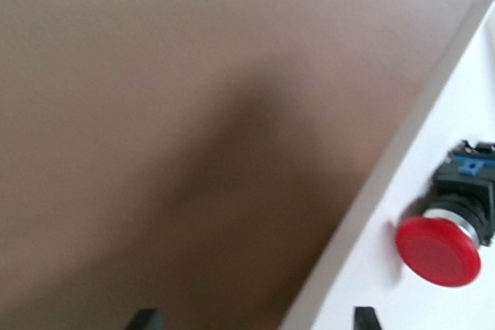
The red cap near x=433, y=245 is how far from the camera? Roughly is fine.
19 cm.

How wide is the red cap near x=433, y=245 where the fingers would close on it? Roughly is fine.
4 cm.

